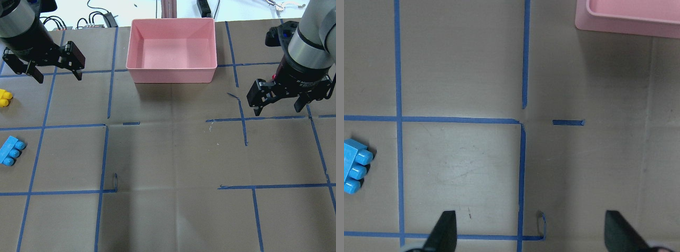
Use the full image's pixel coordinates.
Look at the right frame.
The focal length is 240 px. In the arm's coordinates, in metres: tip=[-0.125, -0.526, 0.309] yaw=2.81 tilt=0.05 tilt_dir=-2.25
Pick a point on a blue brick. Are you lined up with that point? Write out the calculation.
Blue brick: at (355, 165)
Spot straight below the gripper: (518, 145)
Gap right in the image ~ -0.308 m
Gap up in the image ~ -0.026 m
Image right, in the arm's axes = (cos(yaw), sin(yaw)) = (cos(2.81), sin(2.81)) = (-0.946, 0.326)
Image up, in the arm's axes = (-sin(yaw), cos(yaw)) = (-0.326, -0.946)
Move = gap right * image right + gap up * image up = -0.308 * (-0.946, 0.326) + (-0.026) * (-0.326, -0.946) = (0.300, -0.076) m
Goal = tip + move = (-0.125, -0.526) + (0.300, -0.076) = (0.175, -0.602) m
Length of the move = sqrt(0.300**2 + (-0.076)**2) = 0.309 m
Lined up (within 0.02 m)? 0.309 >= 0.02, so no
